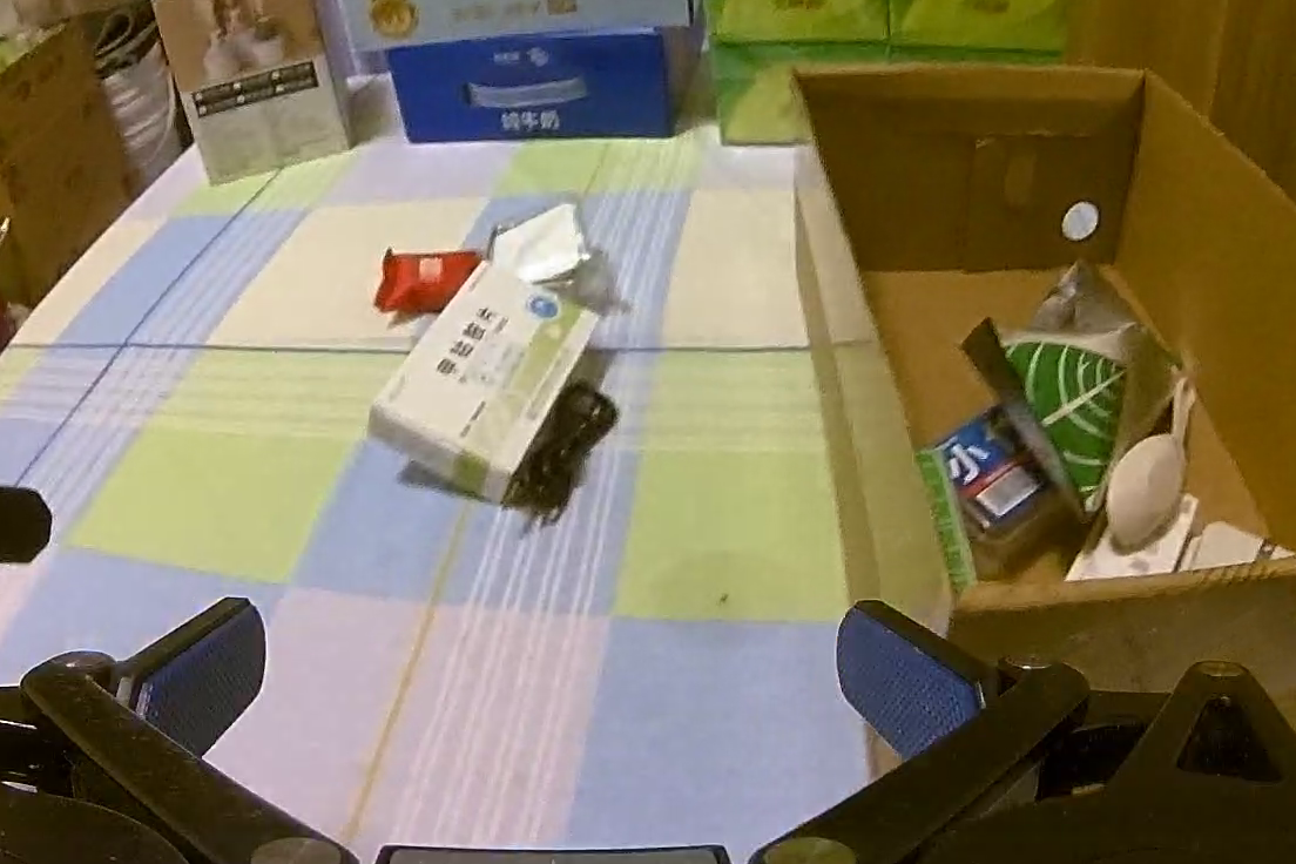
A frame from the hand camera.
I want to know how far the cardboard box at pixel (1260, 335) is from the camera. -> 11.9 inches
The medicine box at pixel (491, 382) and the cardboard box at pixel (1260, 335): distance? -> 14.4 inches
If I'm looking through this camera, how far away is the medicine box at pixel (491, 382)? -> 16.1 inches
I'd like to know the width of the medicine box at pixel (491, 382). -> 2.7 inches
